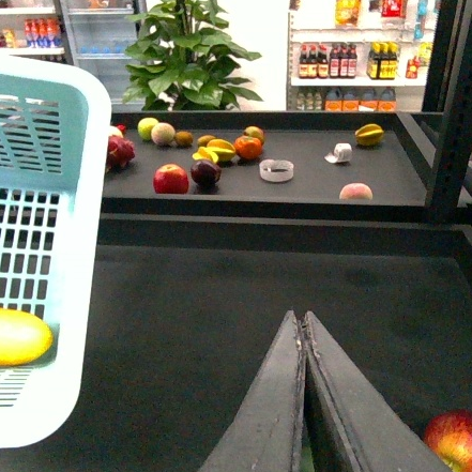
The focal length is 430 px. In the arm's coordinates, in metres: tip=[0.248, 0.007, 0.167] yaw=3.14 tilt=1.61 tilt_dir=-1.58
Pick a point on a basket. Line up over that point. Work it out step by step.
Basket: at (10, 130)
Going straight down, the gripper lands: below the image
Error right in the image: about -0.241 m
Error up in the image: about 0.319 m
Image right, in the arm's axes = (cos(yaw), sin(yaw)) = (cos(3.14), sin(3.14)) = (-1.000, 0.002)
Image up, in the arm's axes = (-sin(yaw), cos(yaw)) = (-0.002, -1.000)
Move = error right * image right + error up * image up = -0.241 * (-1.000, 0.002) + 0.319 * (-0.002, -1.000) = (0.240, -0.319) m
New position = tip + move = (0.248, 0.007) + (0.240, -0.319) = (0.488, -0.312) m
Length of the move = sqrt(0.240^2 + (-0.319)^2) = 0.399 m
Lined up already (within 0.02 m)? 0.399 >= 0.02, so no
